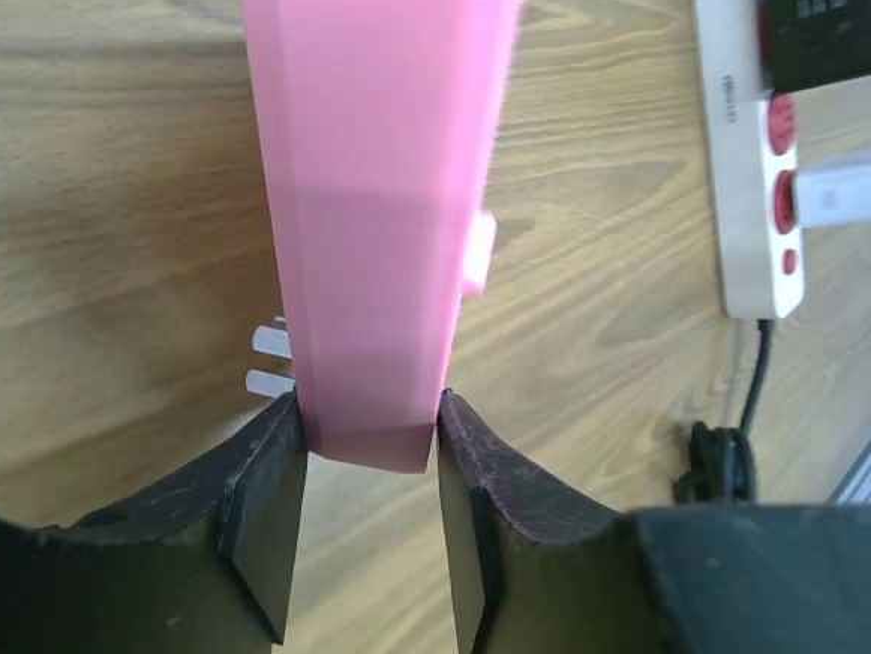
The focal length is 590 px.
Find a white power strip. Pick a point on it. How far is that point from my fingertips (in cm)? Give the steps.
Where the fingertips would meet: pixel (372, 402), depth ≈ 14.9 cm
White power strip: pixel (748, 123), depth ≈ 31.0 cm
Ahead = object depth - fingertip depth = 31.0 - 14.9 = 16.1 cm
Right of the fingertips ≈ 19.5 cm
Down from the fingertips ≈ -13.1 cm
Straight-line distance = sqrt(ahead^2 + right^2 + down^2) = sqrt(16.1^2 + 19.5^2 + (-13.1)^2) = 28.5 cm
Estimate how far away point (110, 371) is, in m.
0.144
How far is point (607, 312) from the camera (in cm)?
27.8
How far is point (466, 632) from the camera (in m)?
0.091
